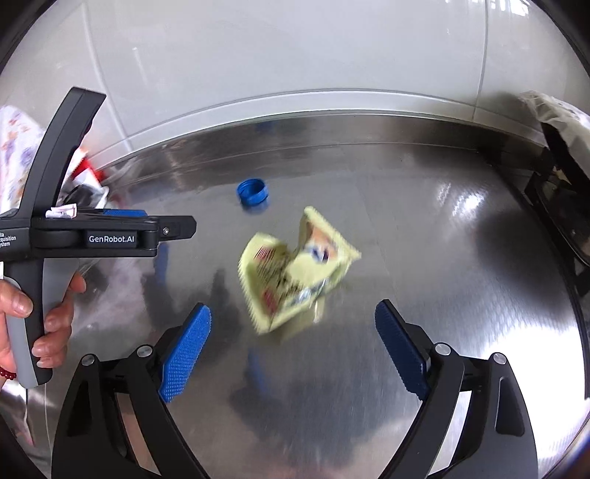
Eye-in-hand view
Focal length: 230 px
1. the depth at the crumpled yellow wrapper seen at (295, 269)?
12.9 cm
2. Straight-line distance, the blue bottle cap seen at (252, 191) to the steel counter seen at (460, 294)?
22.9 cm
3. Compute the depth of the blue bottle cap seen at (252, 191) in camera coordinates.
24.1 cm
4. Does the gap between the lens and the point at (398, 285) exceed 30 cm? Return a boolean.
False
